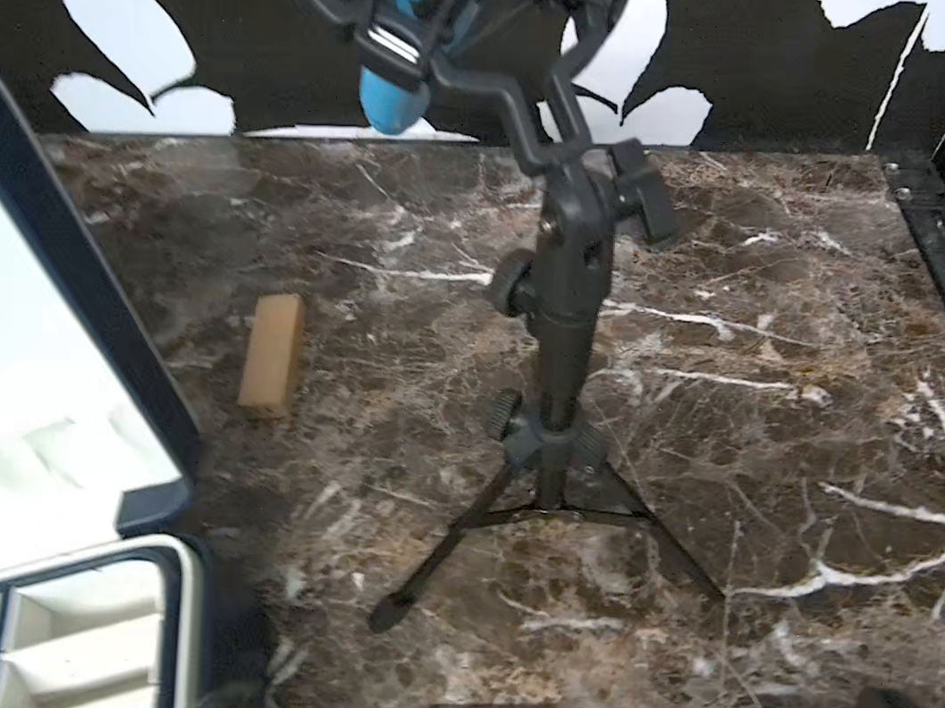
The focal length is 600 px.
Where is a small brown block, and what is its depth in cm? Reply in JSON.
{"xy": [280, 315], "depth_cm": 35.9}
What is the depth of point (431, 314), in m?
0.381
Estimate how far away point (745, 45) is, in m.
0.436
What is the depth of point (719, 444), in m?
0.339
